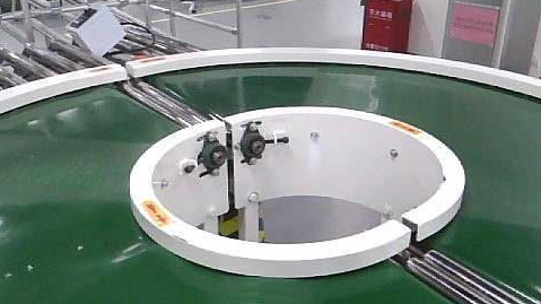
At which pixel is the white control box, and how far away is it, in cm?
(101, 29), 204.7 cm
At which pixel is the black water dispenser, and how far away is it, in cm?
(479, 40), 332.0 cm
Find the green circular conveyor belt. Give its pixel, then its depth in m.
(33, 259), 0.881 m
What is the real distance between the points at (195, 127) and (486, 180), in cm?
62.1
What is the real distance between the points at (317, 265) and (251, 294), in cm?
10.5
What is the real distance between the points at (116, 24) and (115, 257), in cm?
141.4
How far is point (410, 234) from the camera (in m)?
0.875
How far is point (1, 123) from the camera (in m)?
1.383
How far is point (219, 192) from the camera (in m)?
1.311
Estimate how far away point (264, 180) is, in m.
1.378
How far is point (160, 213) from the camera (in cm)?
91.4
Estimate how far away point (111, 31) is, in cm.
207.8
